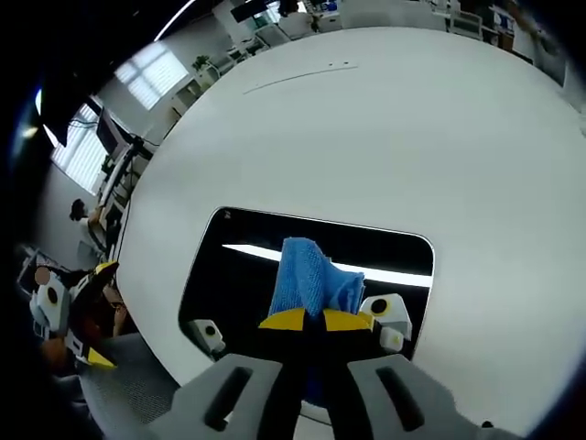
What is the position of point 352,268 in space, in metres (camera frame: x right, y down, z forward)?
(0.036, 0.032, 0.132)

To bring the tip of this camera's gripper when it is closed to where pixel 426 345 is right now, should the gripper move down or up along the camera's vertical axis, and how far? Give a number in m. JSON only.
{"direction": "down", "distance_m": 0.028}

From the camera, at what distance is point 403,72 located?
235mm

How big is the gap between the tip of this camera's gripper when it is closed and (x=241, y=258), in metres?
0.09

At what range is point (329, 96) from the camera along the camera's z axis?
0.26m

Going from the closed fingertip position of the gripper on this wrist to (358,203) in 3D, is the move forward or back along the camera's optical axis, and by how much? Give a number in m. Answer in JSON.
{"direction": "forward", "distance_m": 0.033}

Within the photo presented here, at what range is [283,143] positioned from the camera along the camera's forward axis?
0.24m

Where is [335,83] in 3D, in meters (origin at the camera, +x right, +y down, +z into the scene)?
(0.059, -0.249, 0.276)

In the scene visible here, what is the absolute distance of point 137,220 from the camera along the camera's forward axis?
350 mm

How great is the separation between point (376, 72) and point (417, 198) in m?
0.28

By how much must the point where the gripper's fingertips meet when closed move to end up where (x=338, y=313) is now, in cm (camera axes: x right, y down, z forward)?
(0.9, -0.5, -3.1)

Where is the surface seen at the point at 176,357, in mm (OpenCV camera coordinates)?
(-157, 166, 157)

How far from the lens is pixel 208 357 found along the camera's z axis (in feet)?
0.47

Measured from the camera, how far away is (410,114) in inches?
7.33

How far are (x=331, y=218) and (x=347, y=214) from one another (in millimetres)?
14

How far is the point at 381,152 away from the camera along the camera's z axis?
0.18 m

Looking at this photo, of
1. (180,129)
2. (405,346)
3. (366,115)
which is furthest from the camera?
(180,129)

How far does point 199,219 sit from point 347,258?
0.664 ft

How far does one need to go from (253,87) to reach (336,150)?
0.40 m

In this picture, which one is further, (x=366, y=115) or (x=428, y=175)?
(x=366, y=115)

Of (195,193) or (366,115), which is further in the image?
(195,193)

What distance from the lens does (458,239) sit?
0.11 metres

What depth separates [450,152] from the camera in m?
0.15

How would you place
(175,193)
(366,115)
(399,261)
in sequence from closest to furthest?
(399,261)
(366,115)
(175,193)

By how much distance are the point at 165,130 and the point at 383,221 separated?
4.45 metres

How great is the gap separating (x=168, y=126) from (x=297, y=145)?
434.4 centimetres

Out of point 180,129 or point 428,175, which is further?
point 180,129
